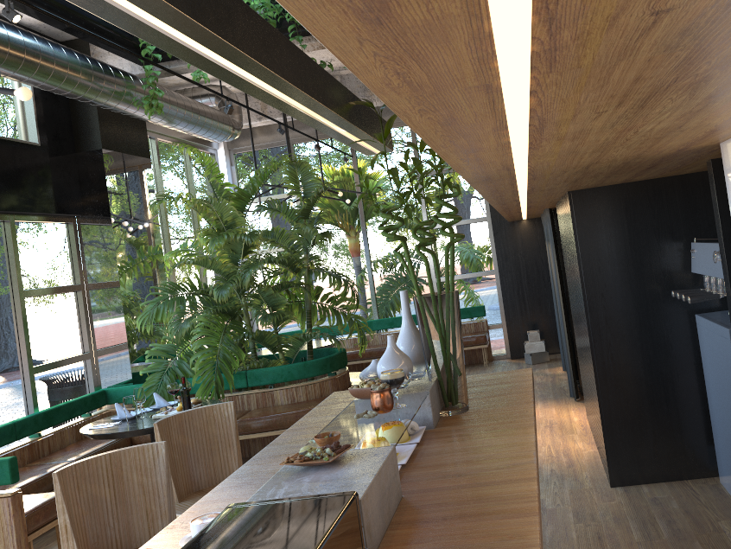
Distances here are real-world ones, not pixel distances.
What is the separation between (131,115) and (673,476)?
592cm

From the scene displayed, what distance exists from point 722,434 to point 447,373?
91.9 inches

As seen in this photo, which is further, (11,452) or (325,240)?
(325,240)

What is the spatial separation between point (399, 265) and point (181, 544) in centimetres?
976

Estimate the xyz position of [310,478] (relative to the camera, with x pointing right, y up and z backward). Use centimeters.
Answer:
(-14, -54, -209)

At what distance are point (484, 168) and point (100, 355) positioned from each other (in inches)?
251

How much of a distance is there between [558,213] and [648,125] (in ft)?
15.6

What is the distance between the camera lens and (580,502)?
16.3ft

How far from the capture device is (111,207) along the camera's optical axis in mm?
8119

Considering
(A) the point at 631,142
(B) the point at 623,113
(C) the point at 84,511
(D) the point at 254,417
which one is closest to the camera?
(B) the point at 623,113

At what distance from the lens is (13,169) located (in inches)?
282

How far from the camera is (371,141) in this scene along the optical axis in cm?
363

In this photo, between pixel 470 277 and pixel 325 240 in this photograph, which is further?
pixel 470 277

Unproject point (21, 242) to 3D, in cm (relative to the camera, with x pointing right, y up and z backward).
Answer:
(-317, 30, -738)

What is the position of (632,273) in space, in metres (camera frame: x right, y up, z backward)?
(1.80, 0.00, -5.04)

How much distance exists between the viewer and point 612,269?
5073 millimetres

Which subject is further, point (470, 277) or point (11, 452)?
point (470, 277)

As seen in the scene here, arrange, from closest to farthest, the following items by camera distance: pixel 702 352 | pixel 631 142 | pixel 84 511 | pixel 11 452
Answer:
pixel 631 142
pixel 84 511
pixel 702 352
pixel 11 452

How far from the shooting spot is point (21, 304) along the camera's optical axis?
23.6ft

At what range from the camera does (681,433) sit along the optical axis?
503 centimetres

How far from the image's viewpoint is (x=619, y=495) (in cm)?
497

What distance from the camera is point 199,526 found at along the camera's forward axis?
2.14m

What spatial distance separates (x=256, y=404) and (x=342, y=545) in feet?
20.4
